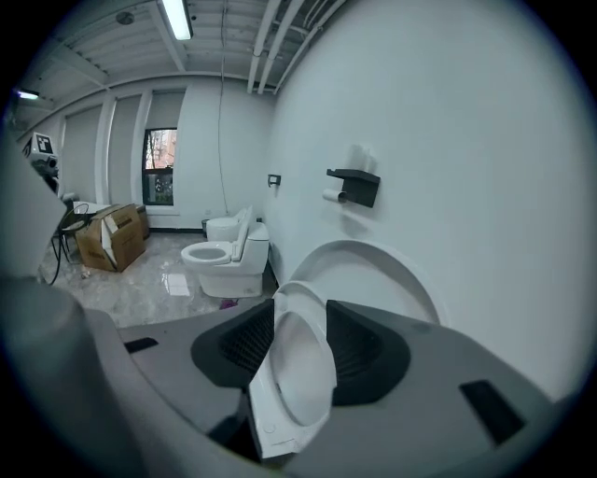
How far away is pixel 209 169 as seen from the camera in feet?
6.692

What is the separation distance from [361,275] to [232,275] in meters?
1.176

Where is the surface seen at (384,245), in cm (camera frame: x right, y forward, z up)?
(25.2, 38.3, -3.6)

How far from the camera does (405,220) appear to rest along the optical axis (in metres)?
0.325

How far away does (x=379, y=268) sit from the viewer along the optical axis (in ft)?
0.649

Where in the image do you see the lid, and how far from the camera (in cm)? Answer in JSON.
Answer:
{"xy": [393, 272], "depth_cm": 17.7}

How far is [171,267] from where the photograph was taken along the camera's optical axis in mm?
1335

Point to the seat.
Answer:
[279, 425]

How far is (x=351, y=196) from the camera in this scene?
422 mm

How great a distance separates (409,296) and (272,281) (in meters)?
1.559

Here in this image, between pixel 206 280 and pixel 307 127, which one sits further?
pixel 206 280

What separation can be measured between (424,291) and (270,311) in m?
0.182

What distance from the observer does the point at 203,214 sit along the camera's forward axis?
226.7cm

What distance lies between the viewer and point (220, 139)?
1921 mm

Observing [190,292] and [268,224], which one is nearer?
[190,292]

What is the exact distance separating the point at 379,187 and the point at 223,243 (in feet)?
4.451

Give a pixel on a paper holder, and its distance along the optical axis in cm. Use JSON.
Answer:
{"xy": [354, 186], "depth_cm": 48.2}

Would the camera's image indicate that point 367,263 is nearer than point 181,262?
Yes

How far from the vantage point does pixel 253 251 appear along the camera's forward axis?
42.14 inches

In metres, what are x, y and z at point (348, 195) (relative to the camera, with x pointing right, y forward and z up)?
(0.152, 0.423, 0.117)
